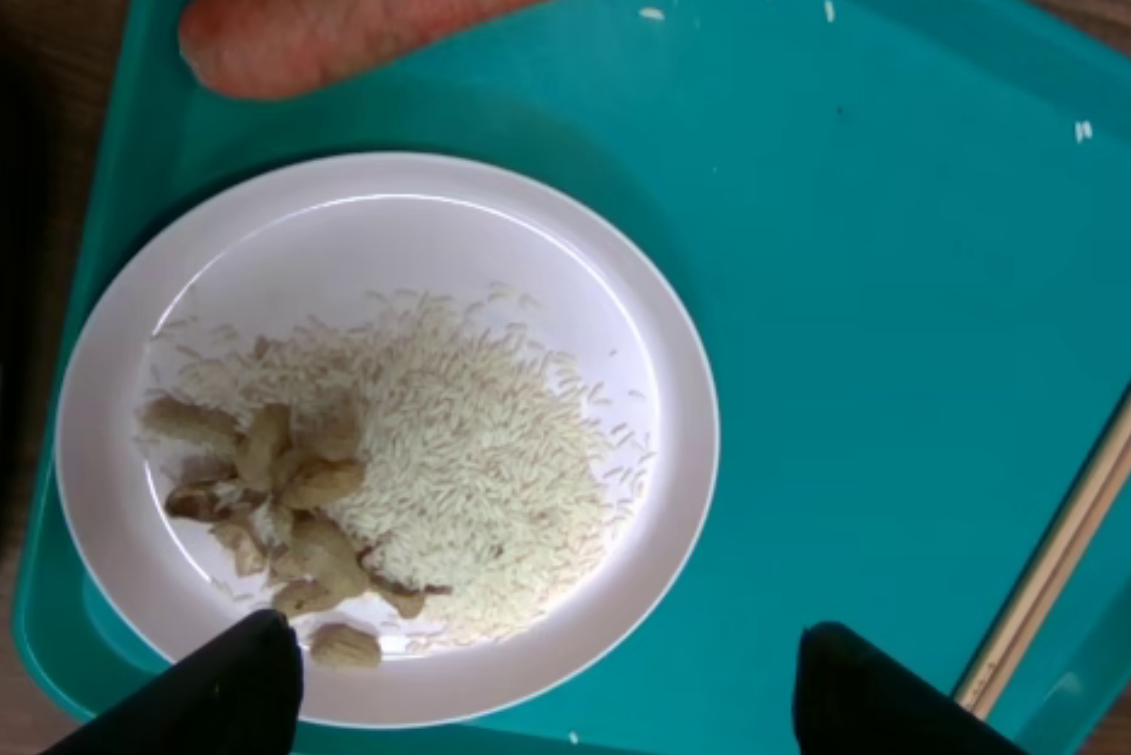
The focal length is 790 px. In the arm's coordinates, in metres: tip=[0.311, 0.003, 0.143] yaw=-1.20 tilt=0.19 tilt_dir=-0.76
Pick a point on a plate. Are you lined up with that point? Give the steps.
Plate: pixel (357, 234)
Going straight down, the gripper lands at: (460, 311)
Gap right in the image ≈ -0.027 m
Gap up in the image ≈ 0.024 m
Image right, in the arm's axes = (cos(yaw), sin(yaw)) = (cos(-1.20), sin(-1.20)) = (0.362, -0.932)
Image up, in the arm's axes = (-sin(yaw), cos(yaw)) = (0.932, 0.362)
Move = gap right × image right + gap up × image up = -0.027 × (0.362, -0.932) + 0.024 × (0.932, 0.362) = (0.013, 0.034) m
Goal = tip + move = (0.311, 0.003) + (0.013, 0.034) = (0.324, 0.037) m
Length of the move = √(0.013² + 0.034²) = 0.036 m
Lined up (within 0.02 m)? 0.036 ≥ 0.02, so no
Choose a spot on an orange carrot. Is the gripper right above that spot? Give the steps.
Orange carrot: pixel (302, 20)
Going straight down, the gripper lands at: (460, 311)
Gap right in the image ≈ -0.034 m
Gap up in the image ≈ 0.075 m
Image right, in the arm's axes = (cos(yaw), sin(yaw)) = (cos(-1.20), sin(-1.20)) = (0.362, -0.932)
Image up, in the arm's axes = (-sin(yaw), cos(yaw)) = (0.932, 0.362)
Move = gap right × image right + gap up × image up = -0.034 × (0.362, -0.932) + 0.075 × (0.932, 0.362) = (0.058, 0.059) m
Goal = tip + move = (0.311, 0.003) + (0.058, 0.059) = (0.369, 0.062) m
Length of the move = √(0.058² + 0.059²) = 0.083 m
Lined up (within 0.02 m)? 0.083 ≥ 0.02, so no
